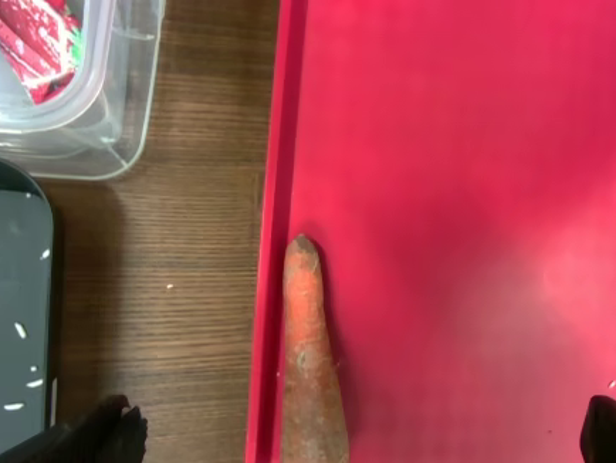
In image terms, the vertical direction the carrot must move to reach the red tray located at (470, 118) is up.
The gripper is, relative to the carrot in this image, on the right.
For the red tray located at (470, 118) to get to the carrot, it must be dragged across the image to the left.
